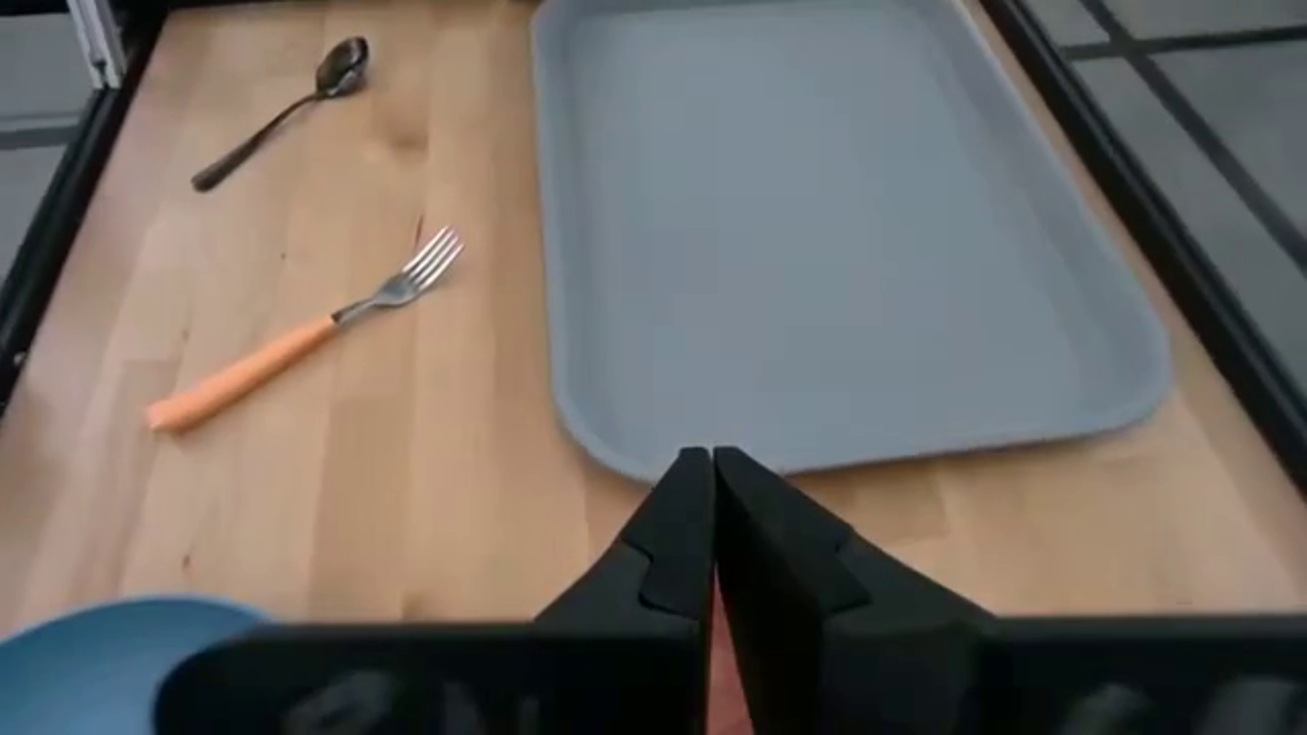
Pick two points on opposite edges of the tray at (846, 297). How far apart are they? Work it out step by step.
Real span ≈ 35.1 cm
Edge pixels: (545, 242), (1090, 213)
Apparent span = √((1090 - 545)² + (242 - 213)²) = 546 px
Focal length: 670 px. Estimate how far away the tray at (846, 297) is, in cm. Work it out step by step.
Depth = focal length · real span / apparent span = 670 · 35.1 / 546 = 43.1 cm
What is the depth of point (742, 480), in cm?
9.2
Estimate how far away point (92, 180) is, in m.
0.470
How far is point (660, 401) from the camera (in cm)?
38.8
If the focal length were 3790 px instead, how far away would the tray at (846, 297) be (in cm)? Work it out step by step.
Depth = focal length · real span / apparent span = 3790 · 35.1 / 546 = 243.6 cm
